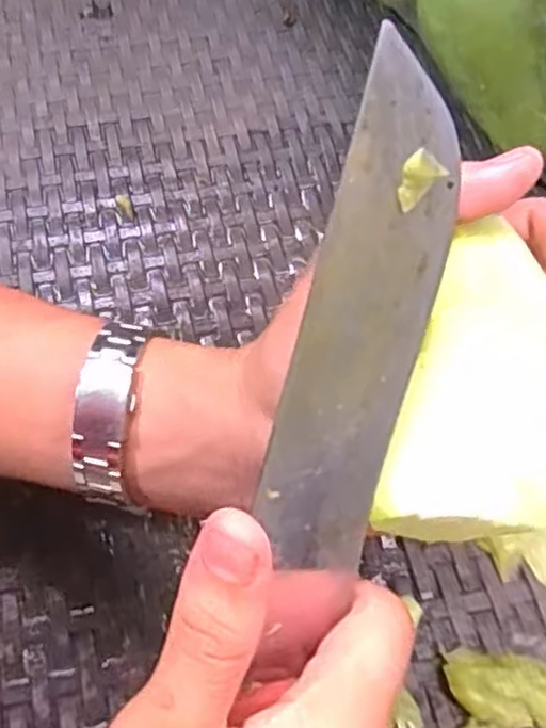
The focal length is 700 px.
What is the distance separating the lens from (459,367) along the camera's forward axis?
0.746ft

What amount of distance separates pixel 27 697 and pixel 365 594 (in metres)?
0.154

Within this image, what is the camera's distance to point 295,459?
20.8 centimetres

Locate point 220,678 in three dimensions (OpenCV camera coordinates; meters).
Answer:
(-0.016, 0.073, 0.200)

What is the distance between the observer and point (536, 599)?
1.218ft

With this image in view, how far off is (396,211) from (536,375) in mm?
72

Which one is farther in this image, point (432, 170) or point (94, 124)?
point (94, 124)

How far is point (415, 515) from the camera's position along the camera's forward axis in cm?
23.7

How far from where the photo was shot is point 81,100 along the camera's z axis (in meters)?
0.393

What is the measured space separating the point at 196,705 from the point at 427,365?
4.26 inches

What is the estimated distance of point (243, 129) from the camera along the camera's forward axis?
411mm

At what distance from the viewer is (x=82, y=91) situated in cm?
39.5

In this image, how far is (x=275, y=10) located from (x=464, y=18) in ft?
0.449

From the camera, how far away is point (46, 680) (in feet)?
1.027

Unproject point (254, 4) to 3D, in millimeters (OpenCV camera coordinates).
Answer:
(-9, -243, 437)

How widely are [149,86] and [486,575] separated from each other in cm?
30.5

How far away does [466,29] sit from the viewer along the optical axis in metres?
0.364

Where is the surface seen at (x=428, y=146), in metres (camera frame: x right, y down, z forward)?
(0.039, -0.058, 0.185)

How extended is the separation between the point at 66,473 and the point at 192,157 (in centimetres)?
21.7
